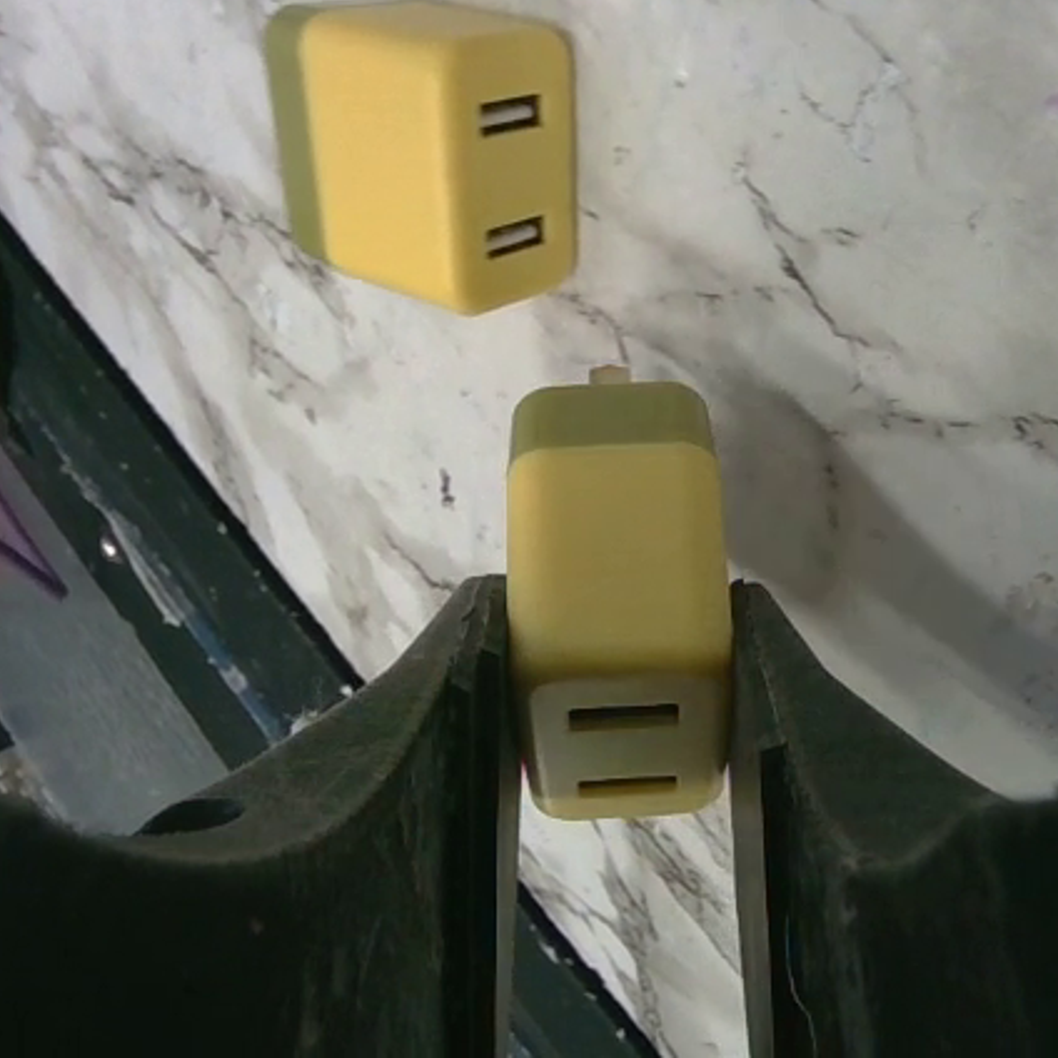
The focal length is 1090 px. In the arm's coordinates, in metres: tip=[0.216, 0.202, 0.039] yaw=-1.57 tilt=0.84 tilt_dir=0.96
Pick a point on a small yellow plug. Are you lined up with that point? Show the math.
Small yellow plug: pixel (422, 86)
Going straight down, the gripper lands at: (760, 529)
Gap right in the image ≈ -0.037 m
Gap up in the image ≈ 0.066 m
Image right, in the arm's axes = (cos(yaw), sin(yaw)) = (cos(-1.57), sin(-1.57)) = (0.001, -1.000)
Image up, in the arm's axes = (-sin(yaw), cos(yaw)) = (1.000, 0.001)
Move = gap right × image right + gap up × image up = -0.037 × (0.001, -1.000) + 0.066 × (1.000, 0.001) = (0.066, 0.037) m
New position = tip + move = (0.216, 0.202) + (0.066, 0.037) = (0.282, 0.239) m
Length of the move = √(0.066² + 0.037²) = 0.076 m
Lined up (within 0.02 m)? 0.076 ≥ 0.02, so no
